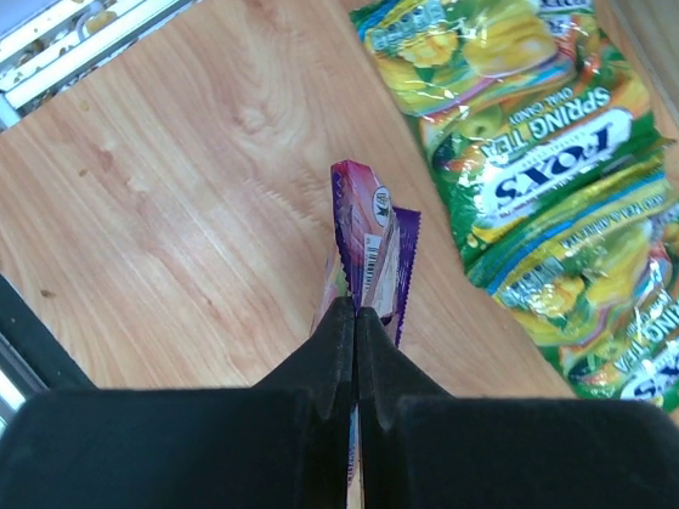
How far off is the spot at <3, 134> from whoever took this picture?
Approx. 26.3 centimetres.
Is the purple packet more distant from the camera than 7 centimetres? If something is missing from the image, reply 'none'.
Yes.
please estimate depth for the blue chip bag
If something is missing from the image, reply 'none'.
none
